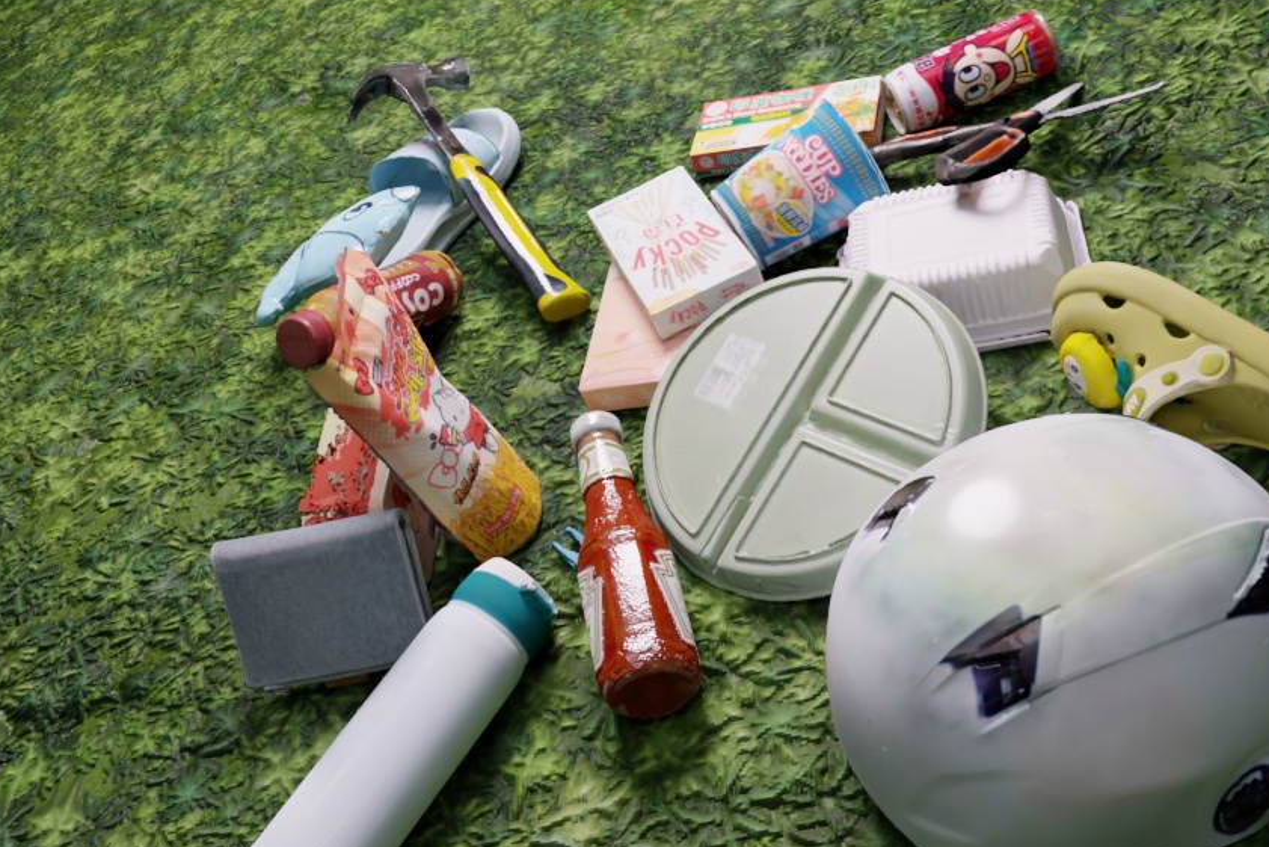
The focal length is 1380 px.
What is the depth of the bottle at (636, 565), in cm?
83.6
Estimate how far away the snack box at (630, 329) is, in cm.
102.1
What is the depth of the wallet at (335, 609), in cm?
87.2
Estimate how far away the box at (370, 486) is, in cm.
95.6
